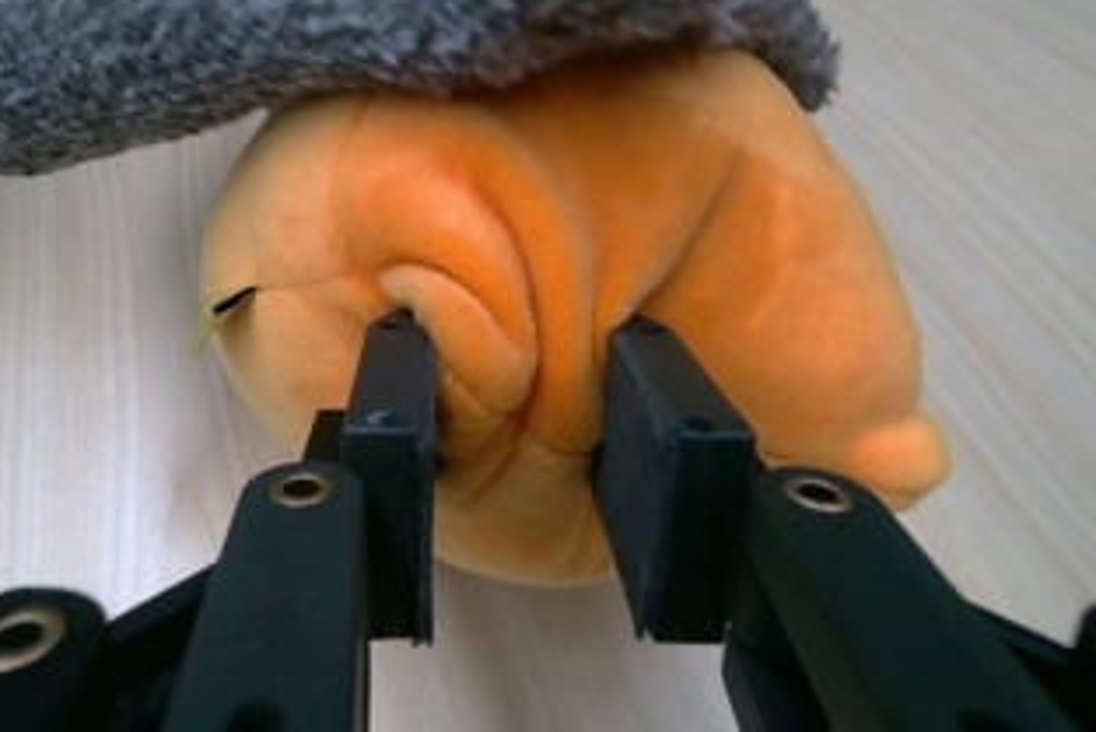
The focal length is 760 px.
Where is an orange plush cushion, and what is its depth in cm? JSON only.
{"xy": [569, 201], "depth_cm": 9.0}
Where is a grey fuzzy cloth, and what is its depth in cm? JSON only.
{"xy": [243, 19], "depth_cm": 11.1}
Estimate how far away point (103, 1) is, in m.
0.122
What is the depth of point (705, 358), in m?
0.096
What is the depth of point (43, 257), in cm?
24.6
